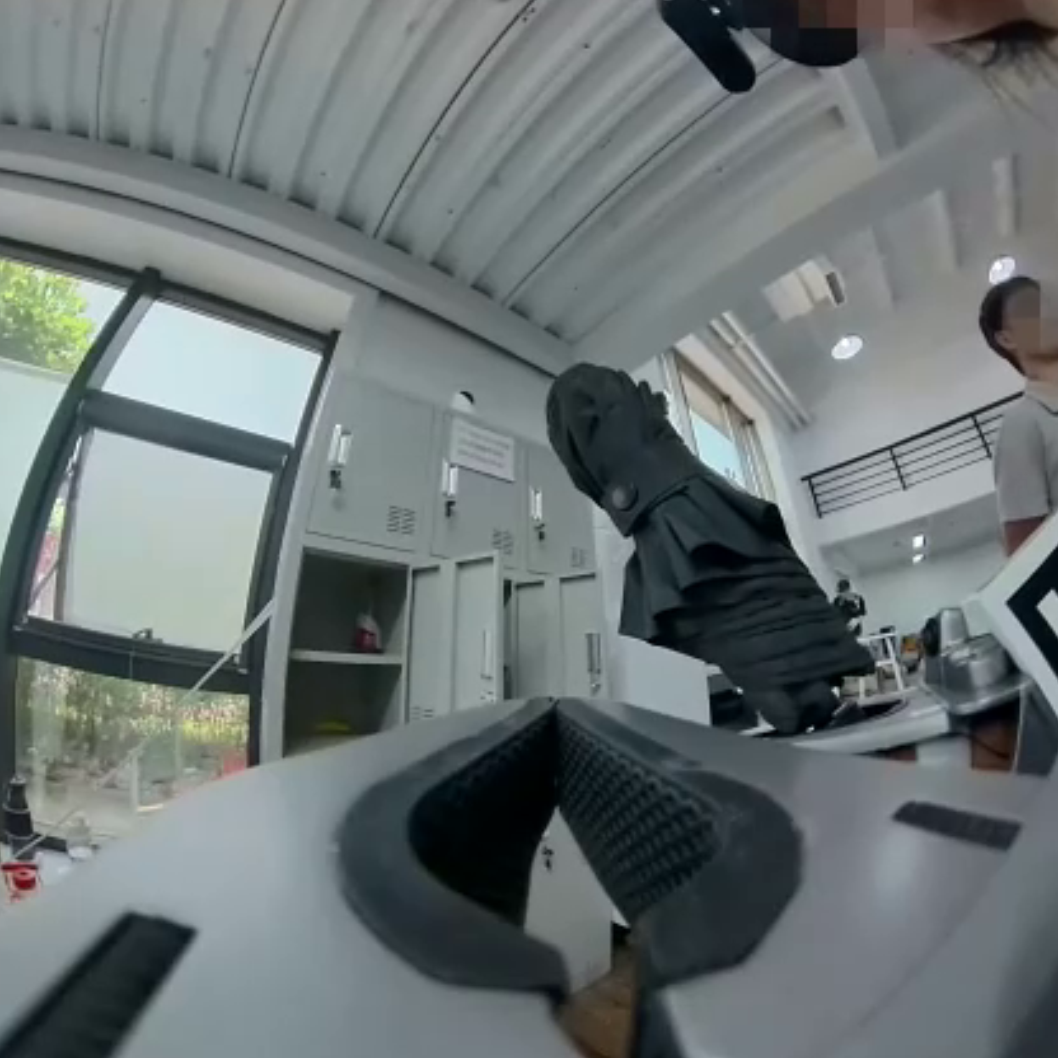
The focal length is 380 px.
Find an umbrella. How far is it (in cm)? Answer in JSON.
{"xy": [715, 553], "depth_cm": 17.0}
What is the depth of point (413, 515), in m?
0.89
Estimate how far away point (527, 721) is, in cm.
9.5
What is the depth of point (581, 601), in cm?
93.4
